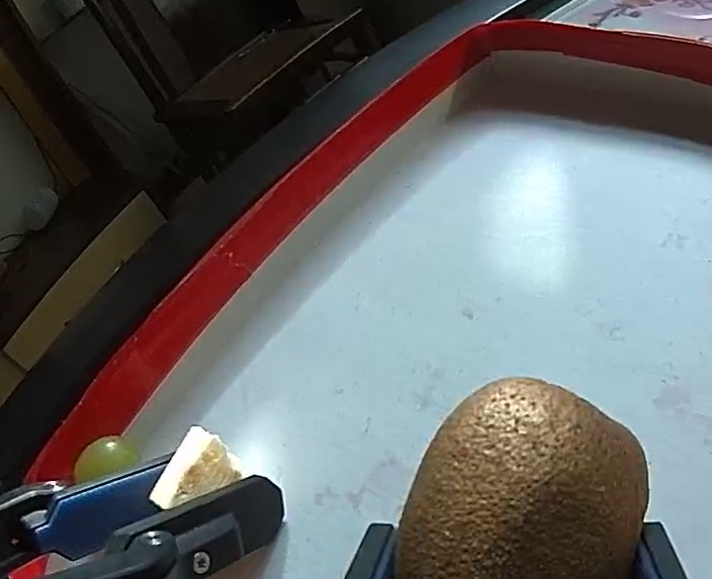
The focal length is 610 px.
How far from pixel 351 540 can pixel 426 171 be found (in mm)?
148

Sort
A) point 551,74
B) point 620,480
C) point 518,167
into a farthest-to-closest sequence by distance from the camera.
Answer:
point 551,74 → point 518,167 → point 620,480

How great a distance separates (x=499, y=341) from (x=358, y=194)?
100 millimetres

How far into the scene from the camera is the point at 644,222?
0.174 meters

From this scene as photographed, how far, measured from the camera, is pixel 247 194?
11.37 inches

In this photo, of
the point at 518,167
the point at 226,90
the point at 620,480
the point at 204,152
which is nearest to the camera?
the point at 620,480

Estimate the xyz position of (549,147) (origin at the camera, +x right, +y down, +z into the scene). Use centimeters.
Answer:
(7.0, -5.5, 21.8)

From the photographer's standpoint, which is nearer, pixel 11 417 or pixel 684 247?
pixel 684 247

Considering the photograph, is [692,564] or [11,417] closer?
[692,564]

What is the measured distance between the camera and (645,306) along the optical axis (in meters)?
0.153

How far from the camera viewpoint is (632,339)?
0.148 m

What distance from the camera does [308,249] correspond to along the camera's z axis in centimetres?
23.4

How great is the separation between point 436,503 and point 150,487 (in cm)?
9.9

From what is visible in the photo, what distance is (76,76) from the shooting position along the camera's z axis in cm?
158.3

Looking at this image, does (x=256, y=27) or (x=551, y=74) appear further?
(x=256, y=27)

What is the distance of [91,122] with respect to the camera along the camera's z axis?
165.7 centimetres

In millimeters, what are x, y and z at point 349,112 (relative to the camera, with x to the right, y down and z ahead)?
(-6, -90, 303)

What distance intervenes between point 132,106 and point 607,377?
174.2 cm

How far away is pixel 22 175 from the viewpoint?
1694 mm

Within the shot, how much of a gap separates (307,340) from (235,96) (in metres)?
1.139

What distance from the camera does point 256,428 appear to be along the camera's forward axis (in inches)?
7.33

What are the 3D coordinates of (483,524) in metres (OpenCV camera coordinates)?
(0.019, 0.037, 0.090)

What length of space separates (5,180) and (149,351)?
1.836 m
